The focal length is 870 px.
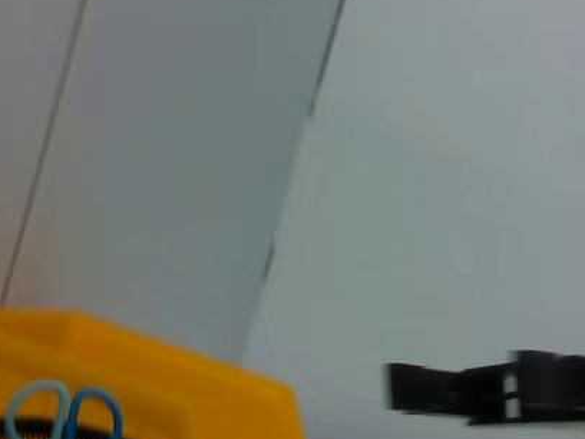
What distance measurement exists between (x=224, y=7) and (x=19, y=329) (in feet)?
1.092

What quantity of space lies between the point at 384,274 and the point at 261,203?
15.3 cm

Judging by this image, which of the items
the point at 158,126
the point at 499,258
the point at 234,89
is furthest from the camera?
the point at 499,258

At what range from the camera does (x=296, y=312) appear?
0.956 m

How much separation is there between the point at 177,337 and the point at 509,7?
0.471 metres

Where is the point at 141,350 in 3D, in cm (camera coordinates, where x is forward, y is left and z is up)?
(59.5, 10.4, -9.1)

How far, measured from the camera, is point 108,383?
0.452 m

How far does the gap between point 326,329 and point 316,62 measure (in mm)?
286

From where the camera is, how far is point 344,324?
941mm

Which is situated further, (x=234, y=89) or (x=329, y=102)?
(x=329, y=102)

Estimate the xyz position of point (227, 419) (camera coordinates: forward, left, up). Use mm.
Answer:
(564, 42, -130)

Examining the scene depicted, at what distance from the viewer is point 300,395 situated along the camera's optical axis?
951mm

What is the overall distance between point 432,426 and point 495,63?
37.8cm

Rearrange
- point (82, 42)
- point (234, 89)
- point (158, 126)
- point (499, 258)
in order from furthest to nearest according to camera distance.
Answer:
point (499, 258)
point (234, 89)
point (158, 126)
point (82, 42)

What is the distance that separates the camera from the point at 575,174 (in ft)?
2.924

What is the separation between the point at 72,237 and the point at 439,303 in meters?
0.430

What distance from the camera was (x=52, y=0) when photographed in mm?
557

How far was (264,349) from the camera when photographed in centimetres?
96.4

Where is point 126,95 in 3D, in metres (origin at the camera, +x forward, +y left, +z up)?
(0.651, 0.124, 0.093)

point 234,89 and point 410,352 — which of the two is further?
point 410,352

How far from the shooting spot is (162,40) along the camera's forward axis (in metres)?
0.674

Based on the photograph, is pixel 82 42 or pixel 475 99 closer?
pixel 82 42

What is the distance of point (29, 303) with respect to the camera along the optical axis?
0.607 metres
